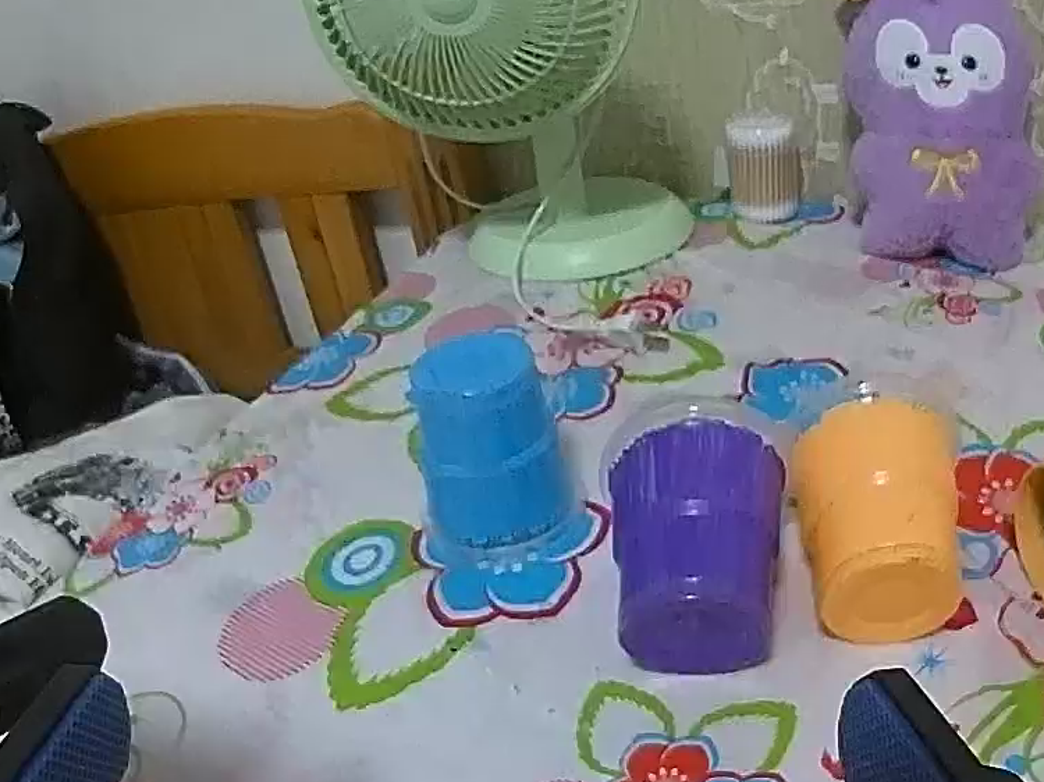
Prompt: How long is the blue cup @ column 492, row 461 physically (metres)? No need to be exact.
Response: Estimated 0.09 m.

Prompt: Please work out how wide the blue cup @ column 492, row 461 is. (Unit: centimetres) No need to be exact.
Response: Maybe 6 cm.

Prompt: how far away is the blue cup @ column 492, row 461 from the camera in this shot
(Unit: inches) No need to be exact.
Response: I'd say 14 in.

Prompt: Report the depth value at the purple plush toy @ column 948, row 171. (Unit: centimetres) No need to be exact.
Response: I'd say 49 cm.

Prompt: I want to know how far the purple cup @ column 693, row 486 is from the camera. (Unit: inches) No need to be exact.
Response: Its depth is about 12 in.

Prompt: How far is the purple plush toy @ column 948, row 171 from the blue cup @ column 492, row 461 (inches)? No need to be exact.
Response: Approximately 15 in.

